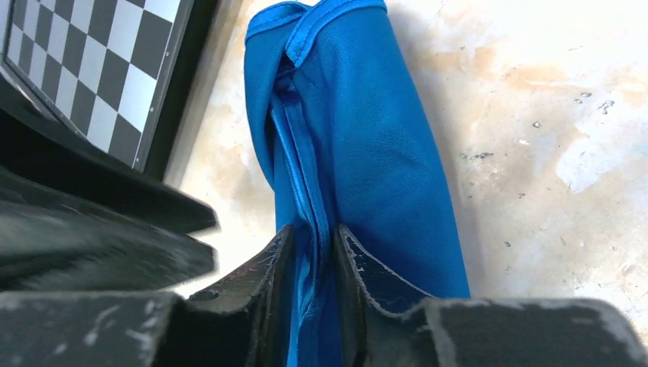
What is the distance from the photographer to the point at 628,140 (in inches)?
3.99

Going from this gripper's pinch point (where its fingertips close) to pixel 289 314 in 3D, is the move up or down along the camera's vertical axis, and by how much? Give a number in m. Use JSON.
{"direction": "down", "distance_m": 0.030}

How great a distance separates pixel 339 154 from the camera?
0.129 m

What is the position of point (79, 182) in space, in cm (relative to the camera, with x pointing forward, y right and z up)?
(12.6, -9.5, 0.1)

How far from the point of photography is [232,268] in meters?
0.197

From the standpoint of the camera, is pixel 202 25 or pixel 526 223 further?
pixel 202 25

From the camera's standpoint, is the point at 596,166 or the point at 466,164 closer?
the point at 596,166

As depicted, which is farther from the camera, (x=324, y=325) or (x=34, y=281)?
(x=324, y=325)

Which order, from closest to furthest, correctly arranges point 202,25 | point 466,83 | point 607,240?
point 607,240 → point 466,83 → point 202,25

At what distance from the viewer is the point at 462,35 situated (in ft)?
0.418

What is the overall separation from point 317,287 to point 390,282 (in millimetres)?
59

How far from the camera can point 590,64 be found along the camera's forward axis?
106mm

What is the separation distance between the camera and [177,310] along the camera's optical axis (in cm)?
3.8

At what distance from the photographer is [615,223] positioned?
103 mm

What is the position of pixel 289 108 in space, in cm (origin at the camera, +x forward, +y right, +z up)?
(13.9, -1.4, 3.2)

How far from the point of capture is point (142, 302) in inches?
1.31

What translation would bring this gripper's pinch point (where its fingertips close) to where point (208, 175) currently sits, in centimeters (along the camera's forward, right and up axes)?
(5.9, -6.9, 2.7)

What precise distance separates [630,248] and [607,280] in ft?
0.040

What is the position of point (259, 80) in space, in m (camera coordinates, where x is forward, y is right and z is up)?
(0.137, -0.027, 0.044)

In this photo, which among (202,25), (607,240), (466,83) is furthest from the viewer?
(202,25)

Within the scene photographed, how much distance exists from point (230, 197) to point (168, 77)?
81mm

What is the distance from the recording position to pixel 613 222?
103 millimetres

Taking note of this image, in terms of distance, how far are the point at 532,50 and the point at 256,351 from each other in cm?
12.9

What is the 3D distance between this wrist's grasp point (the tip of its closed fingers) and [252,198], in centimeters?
5.5

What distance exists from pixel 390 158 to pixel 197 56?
0.153 metres

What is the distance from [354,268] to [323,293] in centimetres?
4.8

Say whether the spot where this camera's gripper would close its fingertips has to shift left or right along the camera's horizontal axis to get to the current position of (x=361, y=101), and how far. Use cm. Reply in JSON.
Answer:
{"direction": "right", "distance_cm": 1.8}
